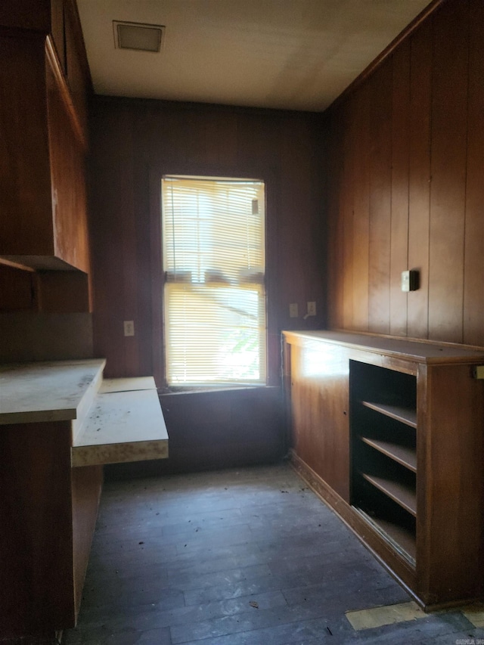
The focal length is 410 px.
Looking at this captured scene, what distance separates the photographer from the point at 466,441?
1.62 meters

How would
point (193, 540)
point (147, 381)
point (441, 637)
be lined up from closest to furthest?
1. point (441, 637)
2. point (193, 540)
3. point (147, 381)

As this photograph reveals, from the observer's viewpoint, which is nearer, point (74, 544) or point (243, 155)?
point (74, 544)

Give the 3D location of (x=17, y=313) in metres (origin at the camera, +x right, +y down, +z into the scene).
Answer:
(-1.40, -0.06, 2.57)

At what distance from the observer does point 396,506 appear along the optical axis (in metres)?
2.19

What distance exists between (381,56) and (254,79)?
2.53ft

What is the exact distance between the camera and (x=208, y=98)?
9.48 feet

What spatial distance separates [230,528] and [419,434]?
1.18 m

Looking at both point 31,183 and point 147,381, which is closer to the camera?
point 31,183

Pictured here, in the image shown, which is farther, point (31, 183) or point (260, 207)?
point (260, 207)

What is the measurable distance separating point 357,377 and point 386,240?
0.84 m

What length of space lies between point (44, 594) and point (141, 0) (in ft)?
8.45

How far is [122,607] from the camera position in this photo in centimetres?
166

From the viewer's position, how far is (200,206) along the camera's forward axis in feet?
9.79

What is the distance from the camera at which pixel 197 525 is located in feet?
7.39

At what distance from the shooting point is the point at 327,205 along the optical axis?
10.4 feet

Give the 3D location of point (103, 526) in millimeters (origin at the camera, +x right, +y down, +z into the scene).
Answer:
(-755, 1117, 2256)

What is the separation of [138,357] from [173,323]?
1.14ft

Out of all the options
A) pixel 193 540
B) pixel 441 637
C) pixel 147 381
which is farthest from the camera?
pixel 147 381

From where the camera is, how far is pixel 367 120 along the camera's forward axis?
103 inches

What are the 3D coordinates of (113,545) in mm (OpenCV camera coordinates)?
(-650, 1125, 2080)

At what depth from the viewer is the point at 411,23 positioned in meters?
2.12

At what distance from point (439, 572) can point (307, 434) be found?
123 cm
